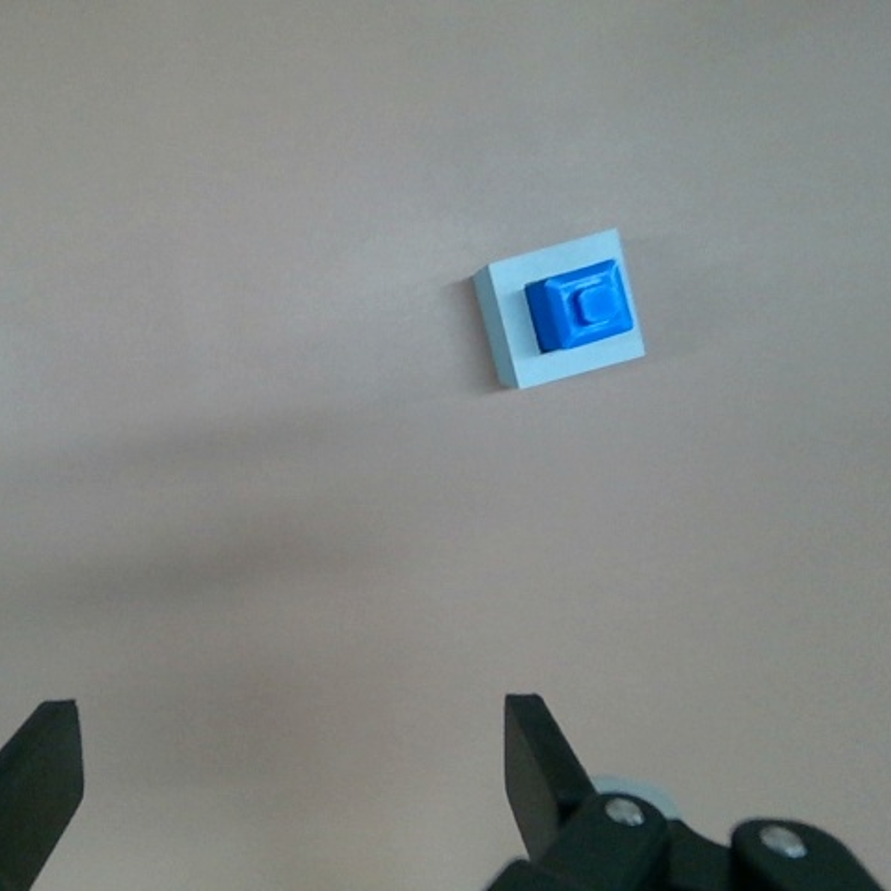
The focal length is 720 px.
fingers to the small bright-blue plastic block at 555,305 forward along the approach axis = 33.0 cm
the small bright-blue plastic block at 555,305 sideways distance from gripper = Right by 14.7 cm
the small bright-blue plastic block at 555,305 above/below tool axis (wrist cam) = Up by 10.5 cm
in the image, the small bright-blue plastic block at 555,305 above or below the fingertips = Above
